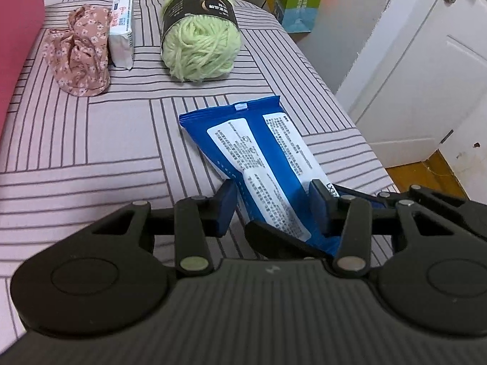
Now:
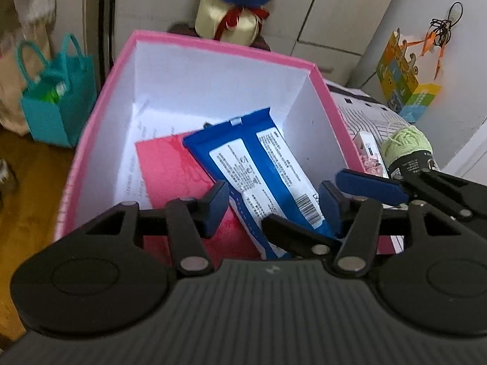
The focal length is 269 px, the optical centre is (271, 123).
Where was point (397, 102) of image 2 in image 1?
[279, 10]
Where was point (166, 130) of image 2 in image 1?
out of view
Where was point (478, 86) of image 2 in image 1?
out of view
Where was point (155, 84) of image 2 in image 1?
out of view
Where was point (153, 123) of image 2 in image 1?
out of view
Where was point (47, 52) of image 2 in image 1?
out of view
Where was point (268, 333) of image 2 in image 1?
on the gripper
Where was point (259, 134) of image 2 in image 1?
moved
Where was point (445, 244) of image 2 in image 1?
on the gripper
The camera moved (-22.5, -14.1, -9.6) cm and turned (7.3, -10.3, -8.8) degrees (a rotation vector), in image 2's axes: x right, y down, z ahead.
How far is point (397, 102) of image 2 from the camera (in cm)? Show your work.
In image 1: (279, 10)
Lens distortion: too large to triangulate
Depth ≈ 81.7 cm
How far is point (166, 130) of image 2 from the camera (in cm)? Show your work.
In image 1: out of view, so can't triangulate
Depth ≈ 29.9 cm
